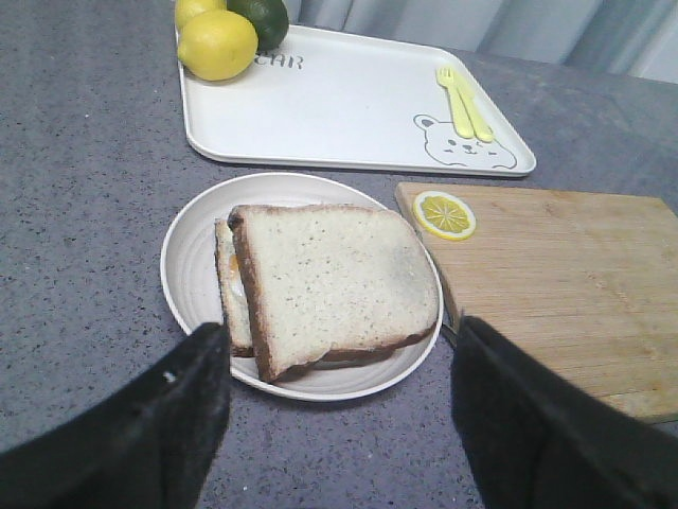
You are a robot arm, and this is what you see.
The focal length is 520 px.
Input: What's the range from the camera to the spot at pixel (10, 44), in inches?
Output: 19.0 in
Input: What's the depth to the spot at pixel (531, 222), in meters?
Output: 0.486 m
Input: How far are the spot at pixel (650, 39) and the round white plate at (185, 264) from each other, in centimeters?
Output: 87.1 cm
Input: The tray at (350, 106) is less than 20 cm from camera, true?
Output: No
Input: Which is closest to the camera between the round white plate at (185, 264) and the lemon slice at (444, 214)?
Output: The round white plate
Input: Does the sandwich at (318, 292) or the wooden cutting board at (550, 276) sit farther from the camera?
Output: The wooden cutting board
